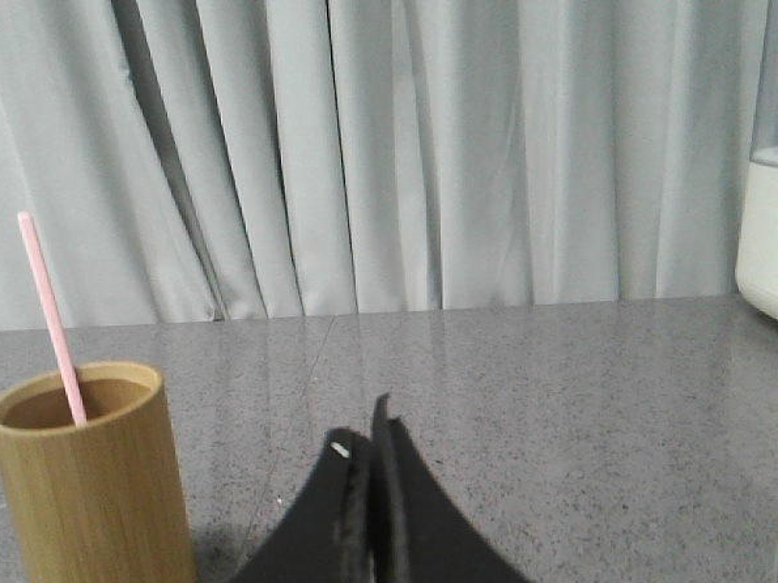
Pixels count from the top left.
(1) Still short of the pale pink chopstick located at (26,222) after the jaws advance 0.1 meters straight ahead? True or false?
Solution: True
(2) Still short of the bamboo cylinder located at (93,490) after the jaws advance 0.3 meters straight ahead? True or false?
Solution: False
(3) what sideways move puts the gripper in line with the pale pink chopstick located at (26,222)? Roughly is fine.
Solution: Left 0.18 meters
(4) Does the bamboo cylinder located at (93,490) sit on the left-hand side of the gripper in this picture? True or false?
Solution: True
